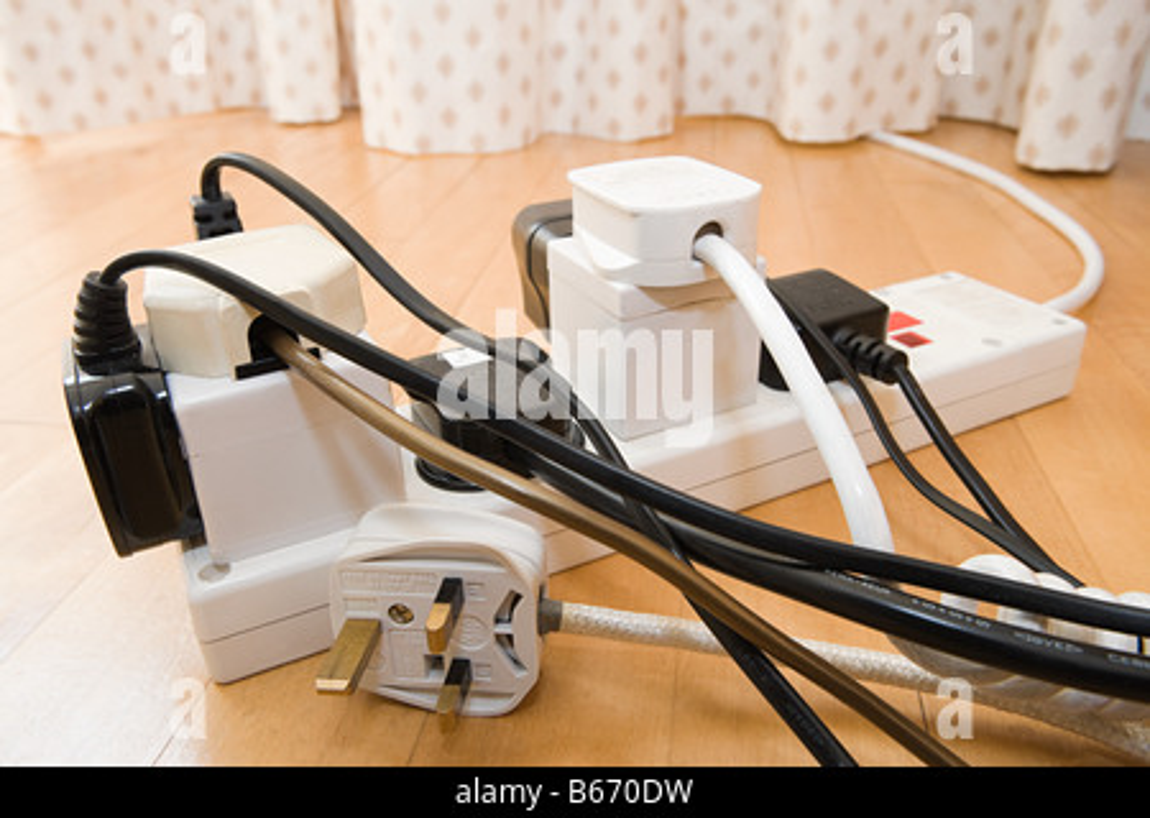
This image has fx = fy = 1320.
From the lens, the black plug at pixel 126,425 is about 32.1 cm away.
